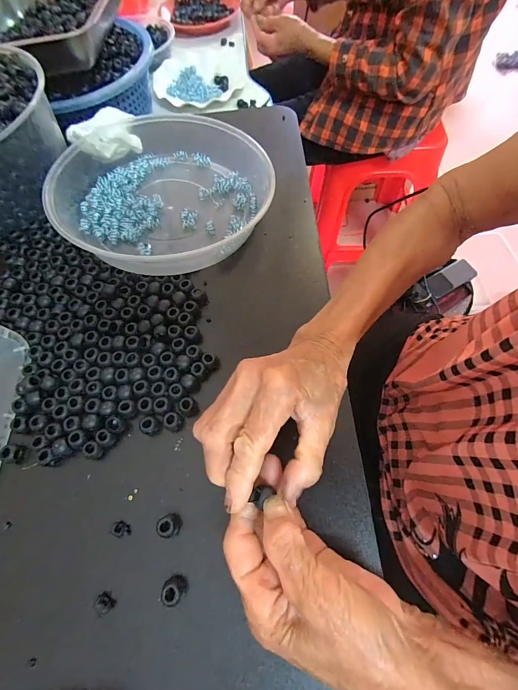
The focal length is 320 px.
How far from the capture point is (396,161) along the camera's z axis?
2.780 ft

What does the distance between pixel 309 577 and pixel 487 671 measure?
12.3 centimetres

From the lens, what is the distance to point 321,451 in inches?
8.24

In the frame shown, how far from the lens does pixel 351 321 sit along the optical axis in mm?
257

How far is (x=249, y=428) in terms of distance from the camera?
19.2 centimetres

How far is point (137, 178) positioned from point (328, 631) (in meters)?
0.444

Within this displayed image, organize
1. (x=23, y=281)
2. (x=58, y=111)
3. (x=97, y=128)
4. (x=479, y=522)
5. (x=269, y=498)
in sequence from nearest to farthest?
1. (x=269, y=498)
2. (x=479, y=522)
3. (x=23, y=281)
4. (x=97, y=128)
5. (x=58, y=111)

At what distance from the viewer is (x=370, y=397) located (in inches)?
27.55

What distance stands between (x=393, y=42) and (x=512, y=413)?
2.391ft

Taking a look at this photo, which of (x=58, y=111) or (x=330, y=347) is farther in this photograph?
(x=58, y=111)

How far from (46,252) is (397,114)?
768 mm

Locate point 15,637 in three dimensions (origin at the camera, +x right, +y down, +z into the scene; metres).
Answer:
(-0.167, 0.201, 0.218)

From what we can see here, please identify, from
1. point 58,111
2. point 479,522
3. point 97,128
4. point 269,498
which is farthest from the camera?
point 58,111

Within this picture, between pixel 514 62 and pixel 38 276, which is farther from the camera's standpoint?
pixel 514 62

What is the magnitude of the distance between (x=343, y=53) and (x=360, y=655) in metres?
0.873

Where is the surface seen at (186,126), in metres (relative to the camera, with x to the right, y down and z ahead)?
(-0.088, -0.267, 0.387)

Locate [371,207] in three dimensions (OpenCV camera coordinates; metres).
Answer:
(0.497, -0.608, 1.406)

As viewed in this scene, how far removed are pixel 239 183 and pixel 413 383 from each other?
0.298 m

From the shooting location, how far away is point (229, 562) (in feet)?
0.618

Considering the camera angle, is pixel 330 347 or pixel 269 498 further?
pixel 330 347

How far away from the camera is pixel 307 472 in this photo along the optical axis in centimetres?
20.1

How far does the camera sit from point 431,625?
182 millimetres

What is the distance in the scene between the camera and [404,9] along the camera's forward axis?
54.5cm
